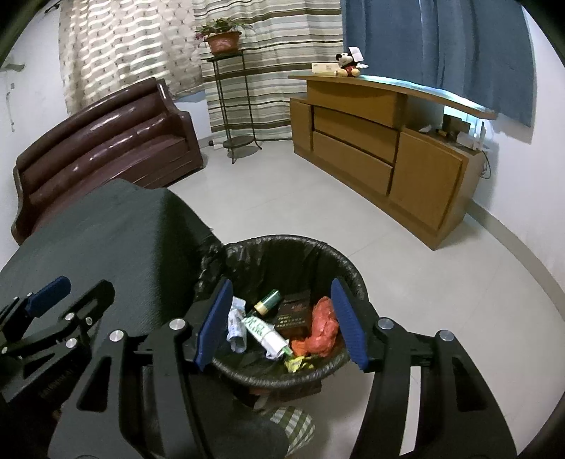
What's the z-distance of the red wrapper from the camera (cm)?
Estimated at 29.4 centimeters.
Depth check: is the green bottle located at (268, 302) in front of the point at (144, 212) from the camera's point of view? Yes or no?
No.
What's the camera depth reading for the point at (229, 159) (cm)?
I'd estimate 183.4 centimeters.
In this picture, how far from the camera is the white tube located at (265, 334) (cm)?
The depth is 28.5 centimeters.
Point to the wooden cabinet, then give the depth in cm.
(371, 141), 95.0 centimeters
